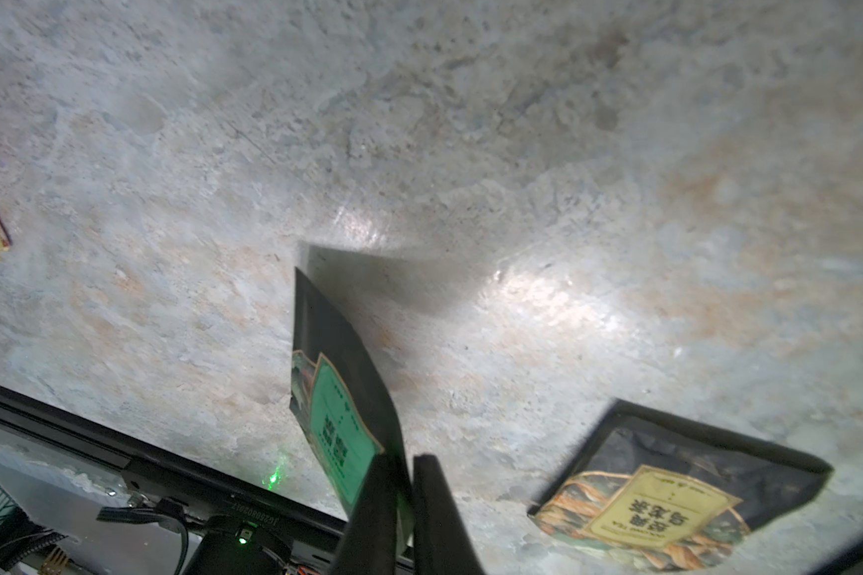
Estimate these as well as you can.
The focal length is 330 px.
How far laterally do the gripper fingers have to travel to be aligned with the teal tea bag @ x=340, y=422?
left: 2.0 centimetres
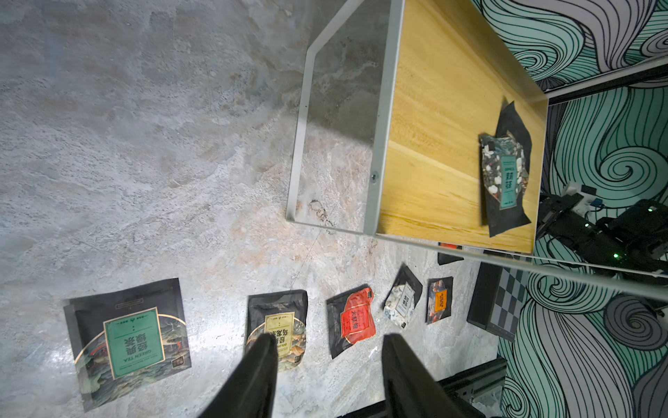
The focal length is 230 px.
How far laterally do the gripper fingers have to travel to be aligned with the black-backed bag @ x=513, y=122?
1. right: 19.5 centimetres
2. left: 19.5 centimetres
1. right: 19.5 centimetres
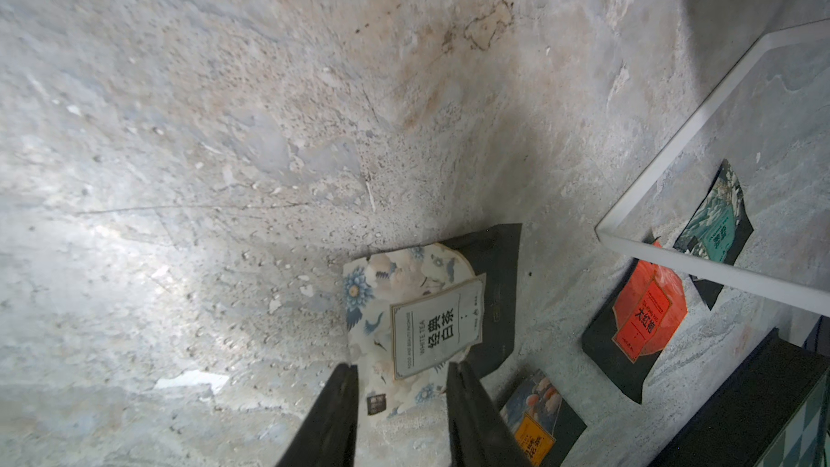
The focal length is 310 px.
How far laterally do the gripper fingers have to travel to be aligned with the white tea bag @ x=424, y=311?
right: 1.2 centimetres
